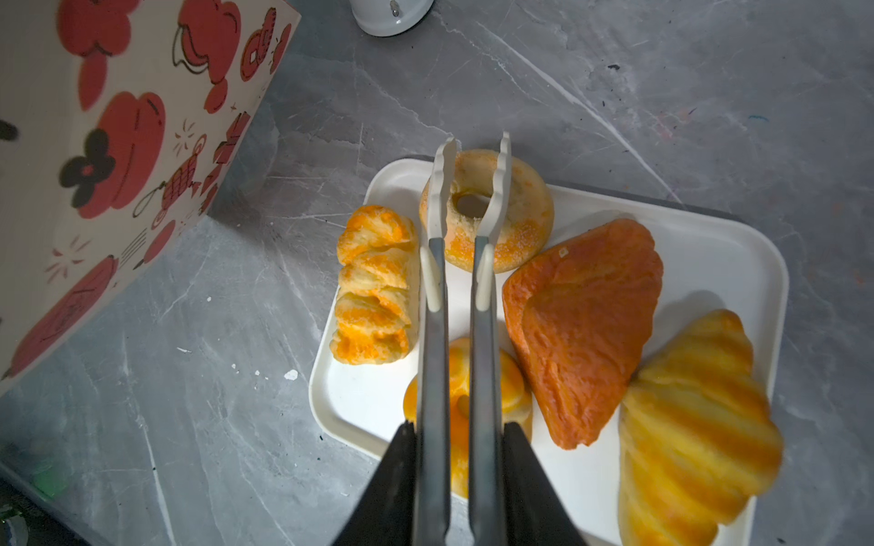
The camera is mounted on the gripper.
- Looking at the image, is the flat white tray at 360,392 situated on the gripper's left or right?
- left
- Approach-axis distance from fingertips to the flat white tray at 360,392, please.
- 11.9 centimetres
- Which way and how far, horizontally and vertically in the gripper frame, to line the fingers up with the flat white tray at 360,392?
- left 7.7 centimetres / down 11.5 centimetres
